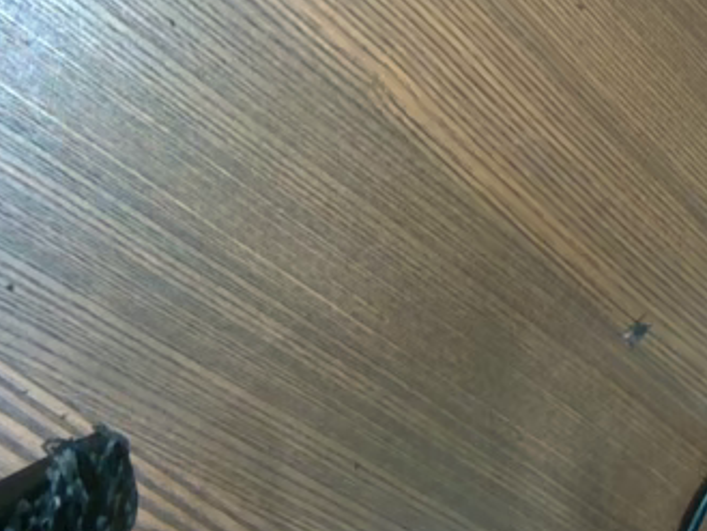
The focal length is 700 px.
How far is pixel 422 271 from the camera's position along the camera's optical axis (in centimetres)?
22.4

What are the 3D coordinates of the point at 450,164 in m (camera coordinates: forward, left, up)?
(0.223, -0.031, 0.033)

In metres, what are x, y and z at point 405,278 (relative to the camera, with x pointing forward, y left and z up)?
(0.223, -0.017, -0.004)

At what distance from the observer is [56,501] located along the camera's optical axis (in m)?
0.087

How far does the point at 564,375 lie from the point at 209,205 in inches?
5.10

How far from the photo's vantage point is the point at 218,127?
209 mm

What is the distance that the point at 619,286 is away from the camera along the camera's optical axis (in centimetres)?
23.8

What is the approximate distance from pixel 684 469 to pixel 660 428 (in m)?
0.020

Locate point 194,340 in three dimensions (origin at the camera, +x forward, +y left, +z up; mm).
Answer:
(214, 45, -21)

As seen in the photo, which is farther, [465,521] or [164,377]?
[465,521]

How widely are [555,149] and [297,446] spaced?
0.127m

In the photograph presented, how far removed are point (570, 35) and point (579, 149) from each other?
3.9cm

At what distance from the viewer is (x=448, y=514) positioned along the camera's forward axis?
0.233m

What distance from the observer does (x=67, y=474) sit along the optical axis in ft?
0.294

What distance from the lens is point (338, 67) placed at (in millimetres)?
214

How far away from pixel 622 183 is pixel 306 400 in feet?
0.426

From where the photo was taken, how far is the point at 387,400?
0.226m

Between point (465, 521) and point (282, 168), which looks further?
point (465, 521)

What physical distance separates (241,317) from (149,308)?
2.5 cm

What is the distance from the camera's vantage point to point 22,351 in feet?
0.677
